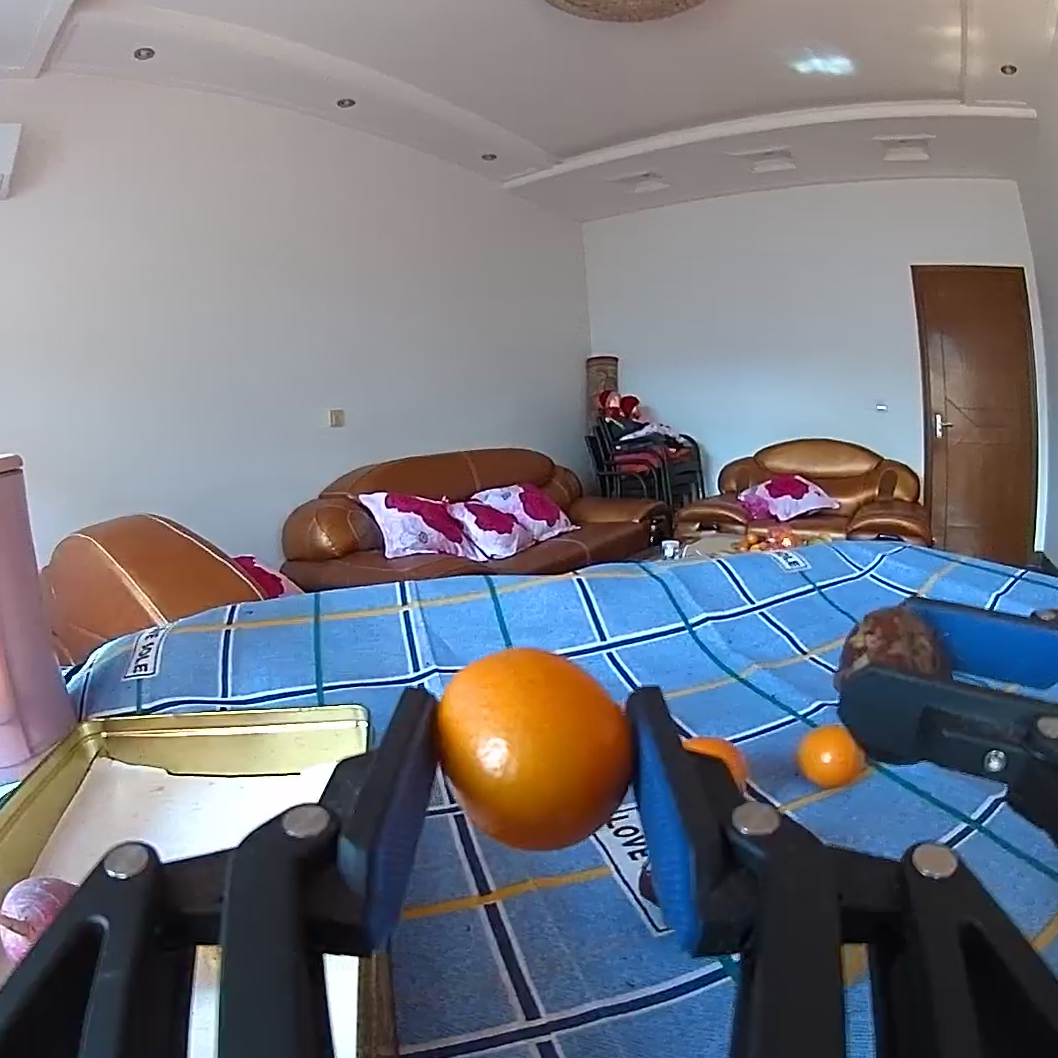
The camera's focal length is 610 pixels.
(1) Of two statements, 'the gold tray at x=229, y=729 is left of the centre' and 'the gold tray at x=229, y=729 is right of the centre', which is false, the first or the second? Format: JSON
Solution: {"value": "the second"}
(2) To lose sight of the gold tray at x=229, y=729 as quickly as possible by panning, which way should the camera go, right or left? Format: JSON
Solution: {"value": "right"}
